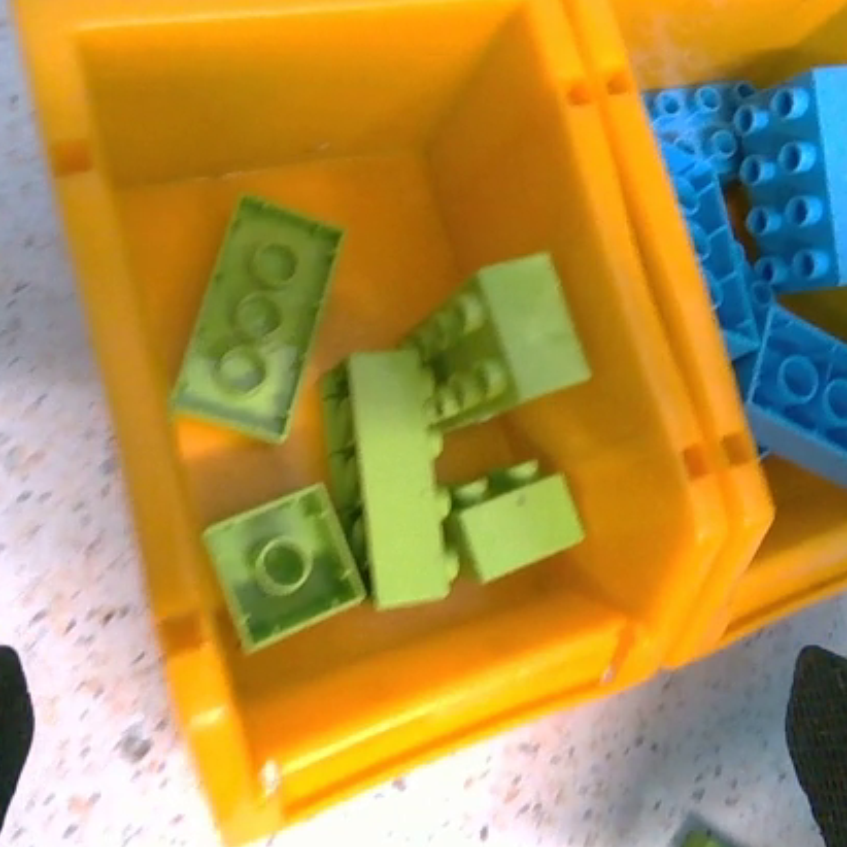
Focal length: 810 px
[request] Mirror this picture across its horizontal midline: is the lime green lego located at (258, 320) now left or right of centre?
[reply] left
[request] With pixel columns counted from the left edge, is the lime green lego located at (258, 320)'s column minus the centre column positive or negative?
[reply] negative
